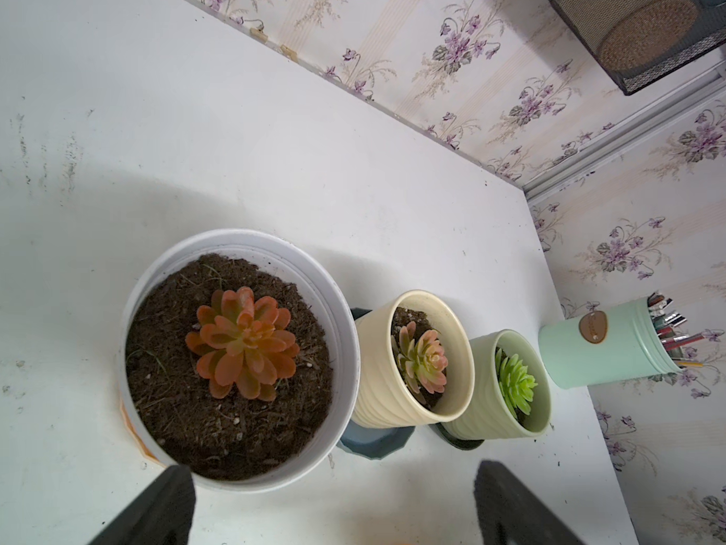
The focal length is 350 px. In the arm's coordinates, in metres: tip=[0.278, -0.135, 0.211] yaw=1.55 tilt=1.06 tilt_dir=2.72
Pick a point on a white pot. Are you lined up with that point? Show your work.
White pot: pixel (233, 241)
Going straight down, the gripper lands at: (217, 475)
Error right in the image ≈ -0.011 m (measured in the arm's xy plane; from this camera angle, the point appears right of the landing spot)
Error up in the image ≈ 0.117 m
Image right, in the arm's axes = (cos(yaw), sin(yaw)) = (cos(1.55), sin(1.55)) = (0.021, 1.000)
Image up, in the arm's axes = (-sin(yaw), cos(yaw)) = (-1.000, 0.021)
Move = error right * image right + error up * image up = -0.011 * (0.021, 1.000) + 0.117 * (-1.000, 0.021) = (-0.117, -0.009) m
New position = tip + move = (0.278, -0.135) + (-0.117, -0.009) = (0.161, -0.144) m
Length of the move = sqrt((-0.117)^2 + (-0.009)^2) = 0.117 m
Lined up (within 0.02 m)? 0.117 >= 0.02, so no
